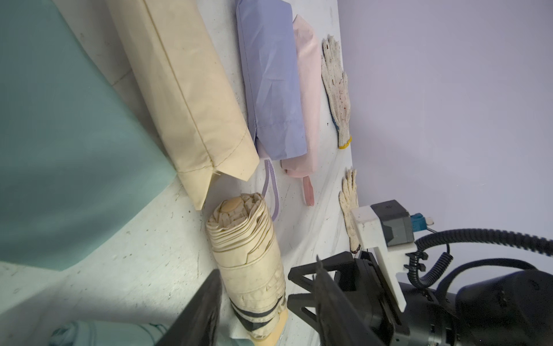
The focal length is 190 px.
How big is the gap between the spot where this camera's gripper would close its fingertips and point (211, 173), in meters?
0.081

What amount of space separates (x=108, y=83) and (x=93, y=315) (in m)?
0.127

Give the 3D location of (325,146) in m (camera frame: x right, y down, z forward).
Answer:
(0.109, -0.046, 0.400)

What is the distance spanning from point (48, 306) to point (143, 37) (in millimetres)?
141

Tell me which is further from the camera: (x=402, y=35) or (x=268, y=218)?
(x=402, y=35)

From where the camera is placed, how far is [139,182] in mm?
113

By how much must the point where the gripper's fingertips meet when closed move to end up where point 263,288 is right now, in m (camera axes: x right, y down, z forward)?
(-0.008, 0.049, 0.080)

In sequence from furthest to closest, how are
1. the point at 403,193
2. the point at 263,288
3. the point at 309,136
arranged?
the point at 403,193
the point at 309,136
the point at 263,288

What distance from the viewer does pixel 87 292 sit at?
4.44 inches

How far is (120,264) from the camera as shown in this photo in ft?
0.411

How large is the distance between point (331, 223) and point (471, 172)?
37.7 cm

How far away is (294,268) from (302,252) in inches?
2.82

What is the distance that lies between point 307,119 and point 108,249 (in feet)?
0.734

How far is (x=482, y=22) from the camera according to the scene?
1.262 ft

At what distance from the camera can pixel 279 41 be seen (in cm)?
19.6

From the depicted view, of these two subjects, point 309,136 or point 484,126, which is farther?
point 484,126

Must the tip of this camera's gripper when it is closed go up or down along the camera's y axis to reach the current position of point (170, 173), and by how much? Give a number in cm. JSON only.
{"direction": "up", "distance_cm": 4.9}

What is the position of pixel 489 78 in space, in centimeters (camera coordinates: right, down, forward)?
(45.4, -18.0, 40.5)

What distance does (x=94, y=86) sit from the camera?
98mm

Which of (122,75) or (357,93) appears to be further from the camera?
(357,93)

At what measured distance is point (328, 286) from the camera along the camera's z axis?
80mm

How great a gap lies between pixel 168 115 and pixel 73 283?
0.339 feet

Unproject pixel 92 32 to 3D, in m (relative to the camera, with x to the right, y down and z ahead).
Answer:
(-0.106, -0.076, 0.114)

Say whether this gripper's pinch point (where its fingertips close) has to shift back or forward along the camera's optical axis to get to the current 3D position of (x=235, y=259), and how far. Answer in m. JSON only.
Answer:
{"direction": "forward", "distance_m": 0.073}

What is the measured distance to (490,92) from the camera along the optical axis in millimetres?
411

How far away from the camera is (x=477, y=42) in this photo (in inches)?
15.64

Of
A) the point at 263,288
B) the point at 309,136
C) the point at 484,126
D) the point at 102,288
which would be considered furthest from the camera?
the point at 484,126
